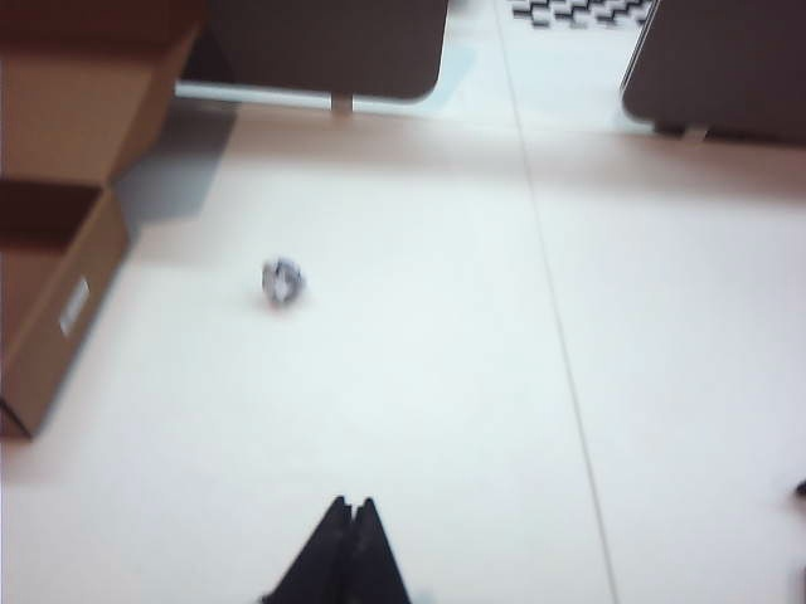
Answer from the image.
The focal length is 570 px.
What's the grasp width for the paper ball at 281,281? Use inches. 1.2 inches
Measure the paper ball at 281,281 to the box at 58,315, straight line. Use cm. 14.6 centimetres
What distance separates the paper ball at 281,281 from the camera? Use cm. 43.6 centimetres
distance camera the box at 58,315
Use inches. 14.6 inches
